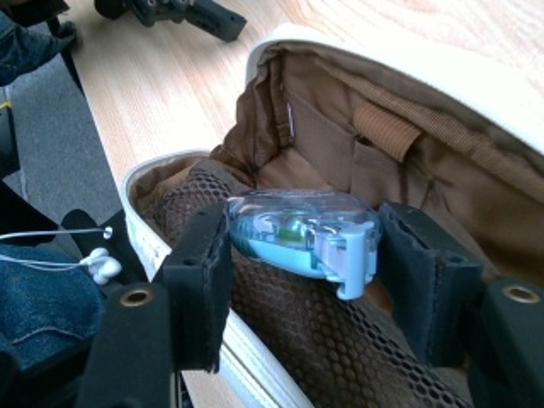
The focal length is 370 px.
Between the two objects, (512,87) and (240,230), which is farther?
(512,87)

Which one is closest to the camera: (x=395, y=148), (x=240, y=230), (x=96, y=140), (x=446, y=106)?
(x=240, y=230)

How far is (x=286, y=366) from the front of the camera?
0.13 metres

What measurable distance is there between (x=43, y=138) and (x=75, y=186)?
0.25 metres

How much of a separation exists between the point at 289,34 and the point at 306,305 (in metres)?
0.11

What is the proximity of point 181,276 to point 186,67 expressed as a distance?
26.5cm

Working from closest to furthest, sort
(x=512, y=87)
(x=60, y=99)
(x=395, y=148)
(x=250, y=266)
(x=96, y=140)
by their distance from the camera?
(x=395, y=148)
(x=250, y=266)
(x=512, y=87)
(x=96, y=140)
(x=60, y=99)

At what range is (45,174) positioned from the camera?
112.1 centimetres

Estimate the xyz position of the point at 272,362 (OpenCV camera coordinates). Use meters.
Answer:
(0.000, 0.050, 0.115)

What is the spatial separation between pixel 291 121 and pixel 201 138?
0.09m

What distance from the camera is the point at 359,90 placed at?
13.8 cm

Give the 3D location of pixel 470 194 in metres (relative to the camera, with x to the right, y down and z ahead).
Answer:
(0.071, -0.003, 0.132)

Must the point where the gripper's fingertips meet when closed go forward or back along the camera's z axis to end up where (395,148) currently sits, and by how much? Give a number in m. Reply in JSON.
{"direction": "forward", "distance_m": 0.021}

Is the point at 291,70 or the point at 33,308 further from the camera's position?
the point at 33,308

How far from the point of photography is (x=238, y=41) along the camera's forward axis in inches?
11.49

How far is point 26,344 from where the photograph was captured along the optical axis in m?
0.22

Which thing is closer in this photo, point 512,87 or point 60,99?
point 512,87

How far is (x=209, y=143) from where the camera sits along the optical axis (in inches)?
10.42

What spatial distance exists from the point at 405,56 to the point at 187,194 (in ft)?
0.57

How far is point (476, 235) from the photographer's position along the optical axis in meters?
0.14

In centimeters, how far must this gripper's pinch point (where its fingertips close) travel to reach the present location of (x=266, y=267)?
4.9

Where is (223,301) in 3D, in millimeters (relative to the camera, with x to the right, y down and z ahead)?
(-11, 22, 83)

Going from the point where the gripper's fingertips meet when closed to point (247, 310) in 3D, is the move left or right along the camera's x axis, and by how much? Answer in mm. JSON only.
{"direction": "left", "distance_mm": 19}

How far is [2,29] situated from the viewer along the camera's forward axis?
0.28 m

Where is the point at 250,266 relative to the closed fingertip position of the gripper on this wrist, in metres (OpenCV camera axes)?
(-0.018, 0.020, 0.043)

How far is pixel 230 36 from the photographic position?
0.28 metres

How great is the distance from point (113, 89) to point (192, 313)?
29.4 centimetres
